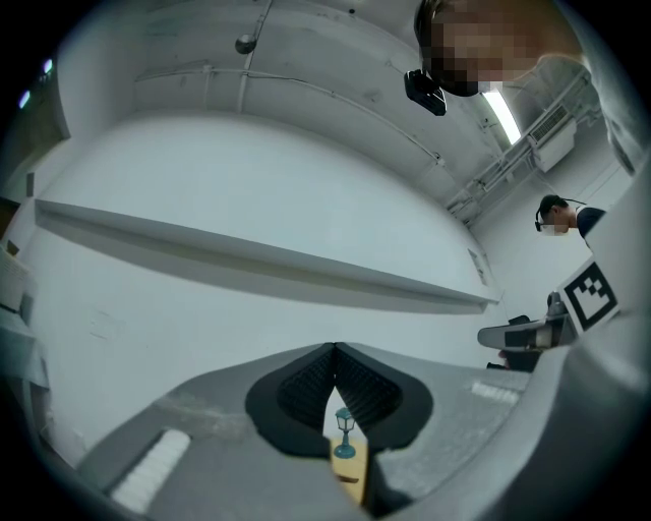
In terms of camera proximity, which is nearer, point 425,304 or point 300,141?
point 425,304

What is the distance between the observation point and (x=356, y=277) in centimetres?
79.5

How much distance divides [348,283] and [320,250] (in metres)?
0.272

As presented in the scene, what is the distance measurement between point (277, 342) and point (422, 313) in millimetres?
947

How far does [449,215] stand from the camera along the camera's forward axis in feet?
6.443

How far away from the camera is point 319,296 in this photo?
71.9cm

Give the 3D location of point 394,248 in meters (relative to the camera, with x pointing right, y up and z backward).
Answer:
(0.393, 0.087, -0.873)

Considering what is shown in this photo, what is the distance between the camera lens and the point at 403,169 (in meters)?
1.652

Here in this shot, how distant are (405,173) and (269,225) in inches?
75.93

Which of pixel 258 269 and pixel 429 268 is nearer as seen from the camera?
pixel 258 269

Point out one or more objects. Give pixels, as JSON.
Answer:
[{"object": "teal lantern", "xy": [346, 427]}]

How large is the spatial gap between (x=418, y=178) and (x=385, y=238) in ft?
4.911

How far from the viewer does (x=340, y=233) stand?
747 millimetres

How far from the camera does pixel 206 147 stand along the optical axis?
693mm

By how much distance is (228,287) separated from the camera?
56.9 cm

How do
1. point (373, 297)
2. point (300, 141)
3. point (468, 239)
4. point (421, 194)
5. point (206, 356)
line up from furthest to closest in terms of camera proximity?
point (468, 239) > point (421, 194) > point (300, 141) > point (373, 297) > point (206, 356)

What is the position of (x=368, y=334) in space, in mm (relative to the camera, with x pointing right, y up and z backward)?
(205, -360, -725)

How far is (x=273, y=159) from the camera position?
0.853m
